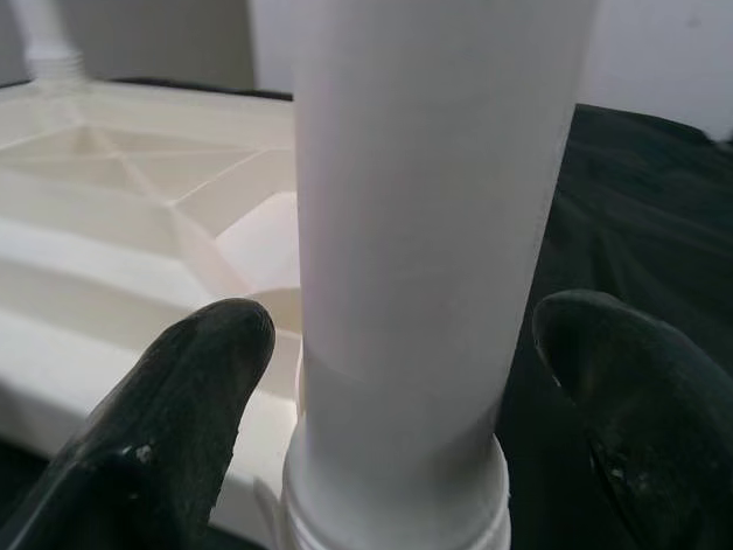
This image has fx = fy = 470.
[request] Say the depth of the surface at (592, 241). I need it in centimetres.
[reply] 29.5 cm
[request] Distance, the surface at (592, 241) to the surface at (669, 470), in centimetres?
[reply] 25.8 cm
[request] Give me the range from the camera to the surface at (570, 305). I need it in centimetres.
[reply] 8.9 cm
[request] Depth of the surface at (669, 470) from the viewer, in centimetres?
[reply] 6.3 cm
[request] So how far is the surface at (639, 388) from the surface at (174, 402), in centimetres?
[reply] 6.7 cm
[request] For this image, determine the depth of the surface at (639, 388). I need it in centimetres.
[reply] 7.0 cm
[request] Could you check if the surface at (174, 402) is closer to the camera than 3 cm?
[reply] No
